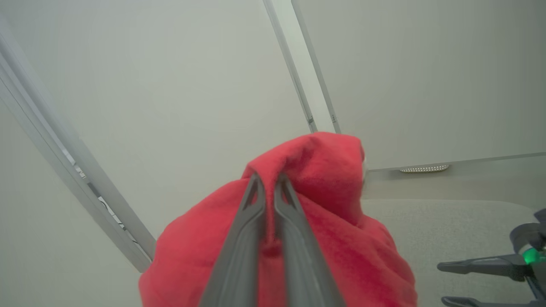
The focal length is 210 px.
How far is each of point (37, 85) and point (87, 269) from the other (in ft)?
1.25

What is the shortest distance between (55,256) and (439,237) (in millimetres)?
756

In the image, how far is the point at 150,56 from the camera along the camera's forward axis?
55.4 centimetres

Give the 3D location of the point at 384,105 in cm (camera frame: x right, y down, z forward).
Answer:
(50.1, -17.7, 90.9)

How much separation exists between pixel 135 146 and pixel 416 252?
2.183 ft

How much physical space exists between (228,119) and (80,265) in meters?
0.53

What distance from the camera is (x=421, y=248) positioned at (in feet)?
1.33

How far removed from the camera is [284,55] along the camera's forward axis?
946 mm

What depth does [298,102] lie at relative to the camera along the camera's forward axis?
0.98 meters

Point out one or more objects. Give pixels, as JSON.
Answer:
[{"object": "red garment", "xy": [324, 170]}]

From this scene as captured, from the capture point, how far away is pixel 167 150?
1.862 ft

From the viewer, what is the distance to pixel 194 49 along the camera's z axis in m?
0.65

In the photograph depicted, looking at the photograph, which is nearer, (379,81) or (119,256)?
(119,256)

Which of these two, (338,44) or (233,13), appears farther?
(338,44)

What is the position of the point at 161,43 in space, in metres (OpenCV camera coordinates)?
(-0.303, -0.288, 0.578)

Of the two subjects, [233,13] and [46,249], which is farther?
[233,13]

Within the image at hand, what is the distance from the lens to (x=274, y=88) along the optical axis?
89.4 cm

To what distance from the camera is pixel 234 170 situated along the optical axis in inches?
28.78
